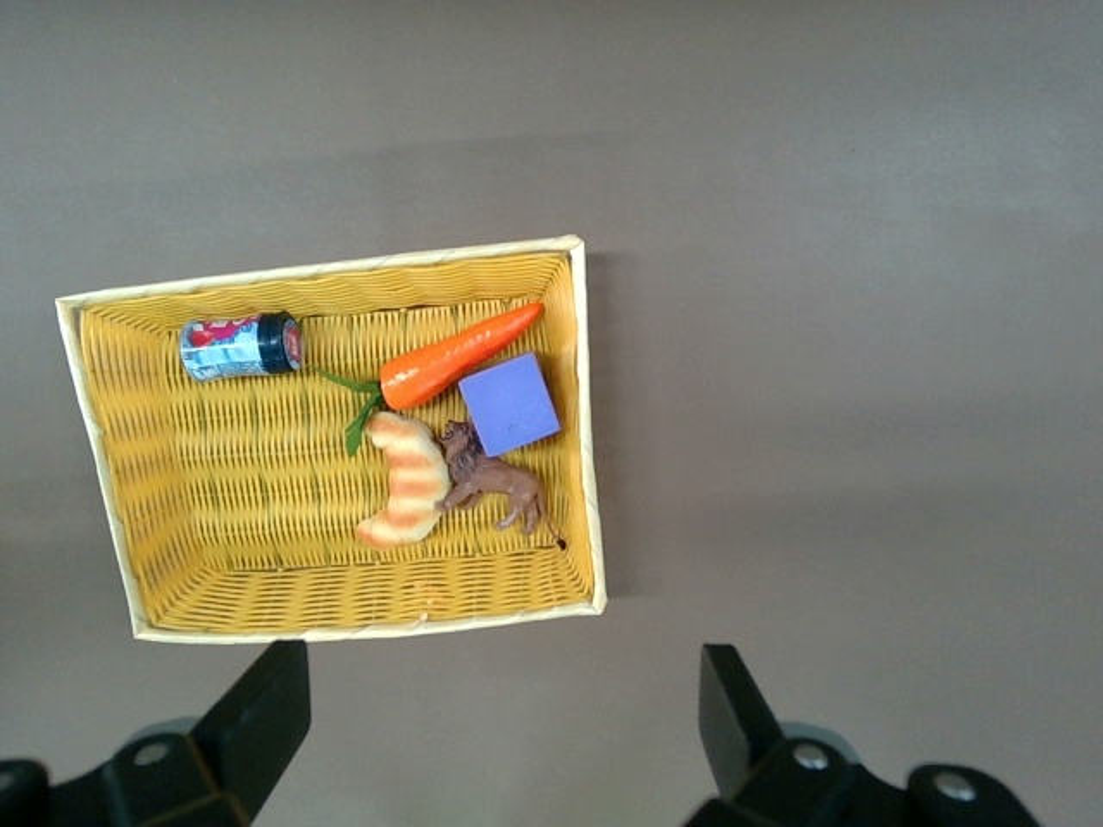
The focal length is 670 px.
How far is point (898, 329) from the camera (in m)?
0.549
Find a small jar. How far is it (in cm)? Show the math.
Position in the image: (254, 345)
Edges: (180, 351), (300, 341)
Apparent size = sqrt((300 - 180)**2 + (351 - 341)**2) = 120 px
True size ~ 8.8 cm
Depth = focal length * true size / apparent size = 670 * 8.8 / 120 = 49.1 cm
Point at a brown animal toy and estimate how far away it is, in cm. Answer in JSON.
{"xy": [479, 474], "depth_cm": 53.5}
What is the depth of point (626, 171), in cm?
52.9
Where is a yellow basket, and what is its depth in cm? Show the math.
Position in the image: (235, 495)
Edges: (100, 480), (589, 423)
Apparent size = sqrt((589 - 100)**2 + (480 - 423)**2) = 492 px
True size ~ 38.5 cm
Depth = focal length * true size / apparent size = 670 * 38.5 / 492 = 52.4 cm
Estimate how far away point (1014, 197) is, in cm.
52.9
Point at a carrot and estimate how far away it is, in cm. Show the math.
Position in the image: (423, 371)
Edges: (382, 391), (519, 334)
Apparent size = sqrt((519 - 382)**2 + (391 - 334)**2) = 148 px
True size ~ 11.6 cm
Depth = focal length * true size / apparent size = 670 * 11.6 / 148 = 52.5 cm
